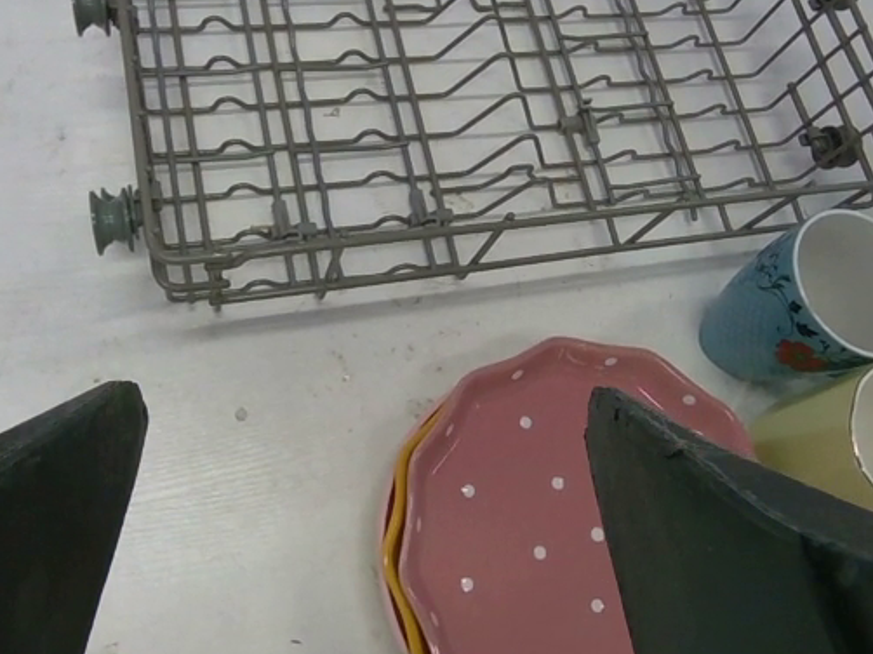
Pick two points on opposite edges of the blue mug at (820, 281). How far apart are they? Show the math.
True size ≈ 8.3 cm
Edges: (817, 217), (826, 373)
Size in the image = √((826 − 817)² + (373 − 217)²) = 156 px
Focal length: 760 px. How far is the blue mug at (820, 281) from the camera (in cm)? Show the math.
Depth = focal length × true size / size in the image = 760 × 8.3 / 156 = 40.4 cm
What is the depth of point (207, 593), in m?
0.367
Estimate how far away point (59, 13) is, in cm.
45.4
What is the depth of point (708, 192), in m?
0.515
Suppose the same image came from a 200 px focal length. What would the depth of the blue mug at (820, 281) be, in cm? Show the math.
Depth = focal length × true size / size in the image = 200 × 8.3 / 156 = 10.6 cm
